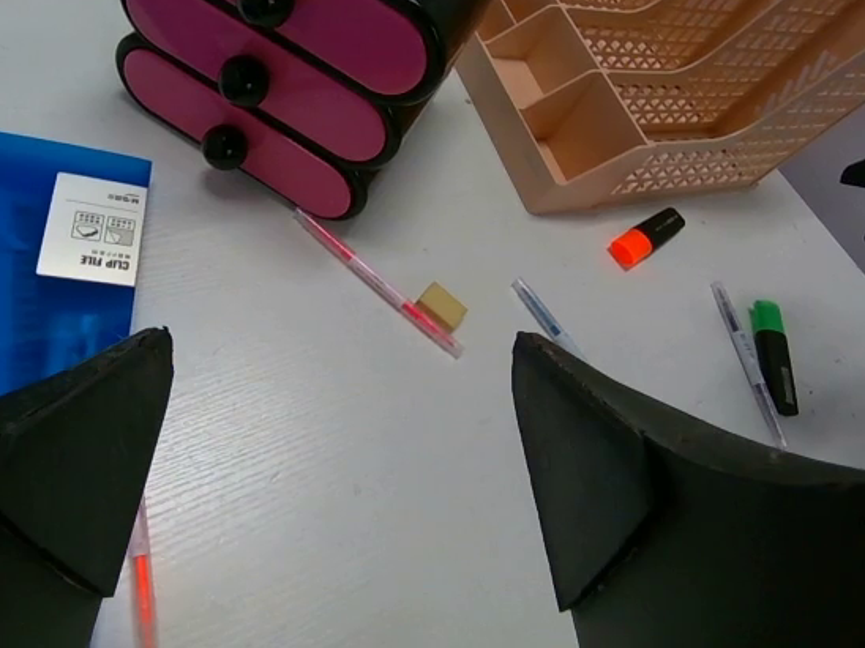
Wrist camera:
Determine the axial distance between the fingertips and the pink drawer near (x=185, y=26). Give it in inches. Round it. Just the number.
10
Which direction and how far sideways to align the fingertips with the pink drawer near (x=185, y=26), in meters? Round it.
left: 0.10
